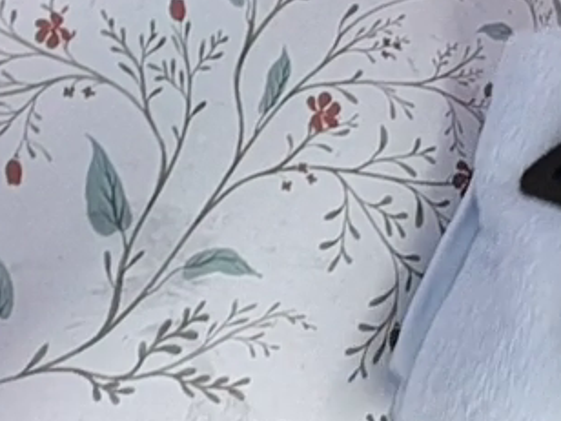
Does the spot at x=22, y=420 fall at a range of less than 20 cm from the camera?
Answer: Yes.
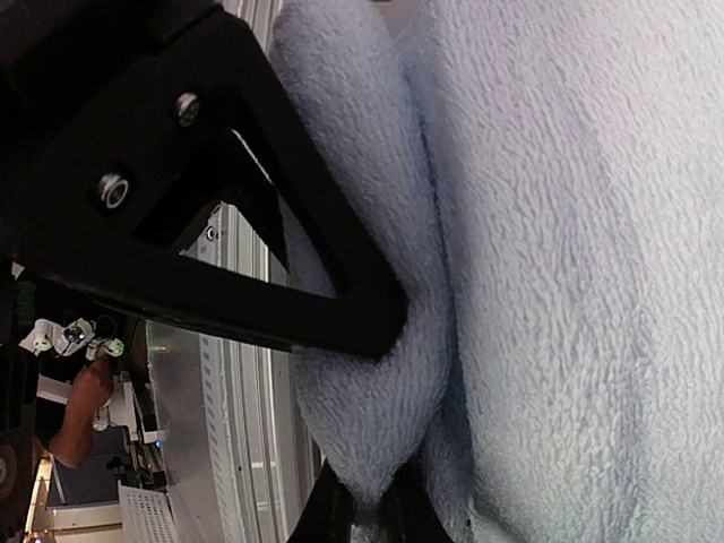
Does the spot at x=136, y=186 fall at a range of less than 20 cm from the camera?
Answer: Yes.
